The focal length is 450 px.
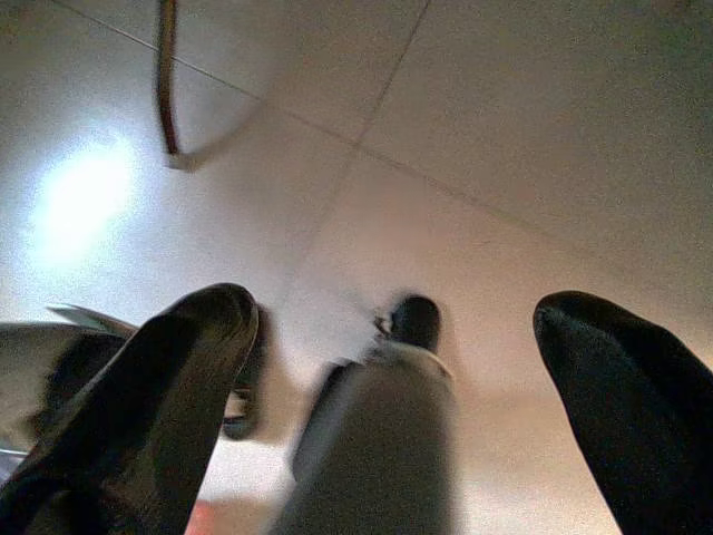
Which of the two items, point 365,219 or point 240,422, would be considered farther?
point 365,219

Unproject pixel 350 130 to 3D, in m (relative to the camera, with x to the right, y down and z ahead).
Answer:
(-0.009, -0.179, 0.616)

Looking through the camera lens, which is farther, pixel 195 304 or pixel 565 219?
pixel 565 219

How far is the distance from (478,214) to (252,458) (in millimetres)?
456

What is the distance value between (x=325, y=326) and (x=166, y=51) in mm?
406

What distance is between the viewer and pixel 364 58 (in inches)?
24.24

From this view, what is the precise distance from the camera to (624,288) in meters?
0.591

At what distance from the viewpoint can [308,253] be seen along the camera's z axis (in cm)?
61.9

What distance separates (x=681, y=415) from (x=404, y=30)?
641 mm

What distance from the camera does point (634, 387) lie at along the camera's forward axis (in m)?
0.069

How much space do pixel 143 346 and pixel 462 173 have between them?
575 millimetres

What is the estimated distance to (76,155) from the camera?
64.7 cm

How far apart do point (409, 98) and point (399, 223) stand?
0.169 m

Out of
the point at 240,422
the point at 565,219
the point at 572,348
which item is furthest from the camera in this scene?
the point at 565,219

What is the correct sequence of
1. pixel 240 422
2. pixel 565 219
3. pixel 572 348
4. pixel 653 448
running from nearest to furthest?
pixel 653 448 → pixel 572 348 → pixel 240 422 → pixel 565 219

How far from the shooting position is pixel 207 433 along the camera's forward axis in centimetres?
7.8

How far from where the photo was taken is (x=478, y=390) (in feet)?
1.974

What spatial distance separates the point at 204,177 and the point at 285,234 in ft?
0.458

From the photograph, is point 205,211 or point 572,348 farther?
point 205,211

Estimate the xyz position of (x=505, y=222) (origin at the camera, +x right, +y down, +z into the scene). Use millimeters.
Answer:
(197, -53, 599)

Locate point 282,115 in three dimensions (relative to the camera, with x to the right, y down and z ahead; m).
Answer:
(-0.103, -0.204, 0.626)

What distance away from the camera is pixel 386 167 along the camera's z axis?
61.1 centimetres

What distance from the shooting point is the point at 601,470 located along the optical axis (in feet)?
0.254
